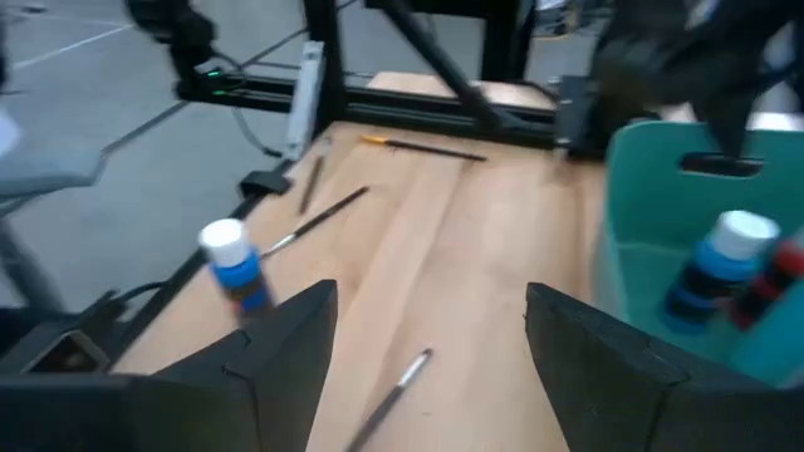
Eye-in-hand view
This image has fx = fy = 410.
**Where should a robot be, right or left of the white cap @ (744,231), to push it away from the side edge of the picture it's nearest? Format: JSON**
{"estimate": "right"}

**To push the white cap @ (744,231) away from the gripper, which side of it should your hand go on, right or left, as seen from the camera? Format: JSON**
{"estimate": "left"}

